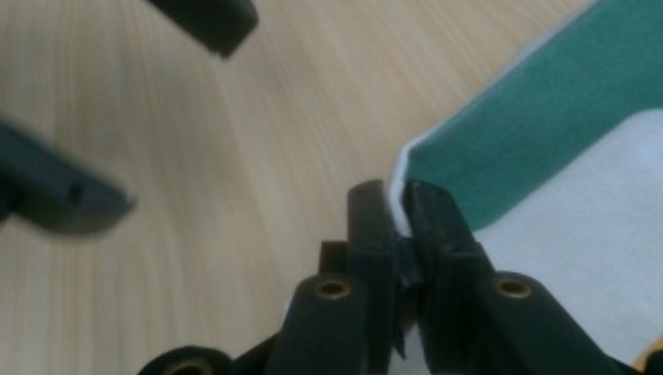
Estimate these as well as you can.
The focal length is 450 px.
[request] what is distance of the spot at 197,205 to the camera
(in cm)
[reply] That's 17.6cm.
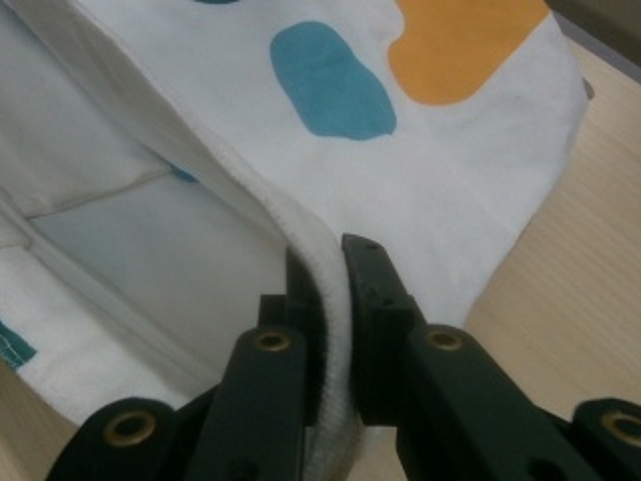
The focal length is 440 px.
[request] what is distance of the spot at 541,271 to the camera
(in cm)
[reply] That's 24.2cm.
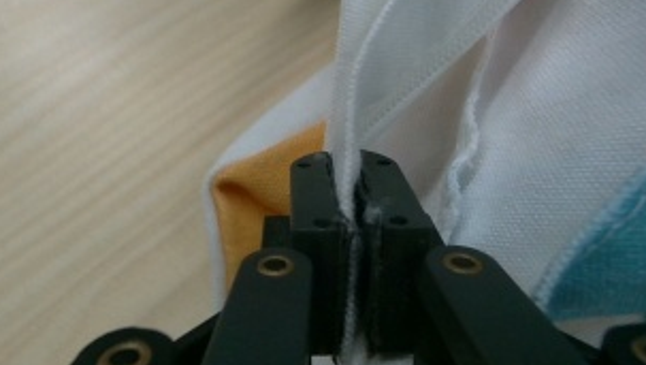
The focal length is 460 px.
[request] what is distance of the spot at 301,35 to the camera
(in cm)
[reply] That's 20.7cm.
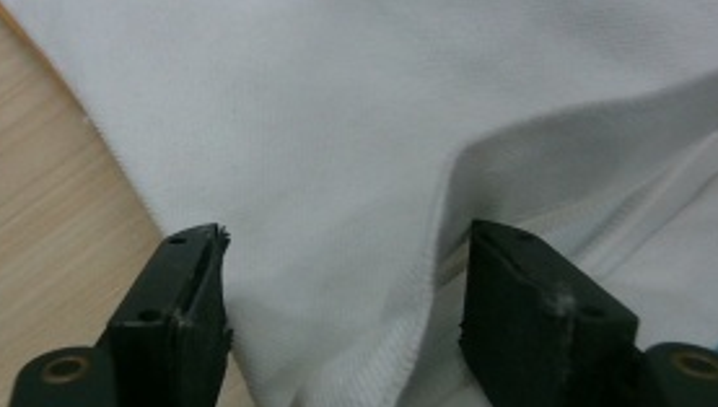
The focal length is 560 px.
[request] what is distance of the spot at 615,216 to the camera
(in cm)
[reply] That's 13.3cm.
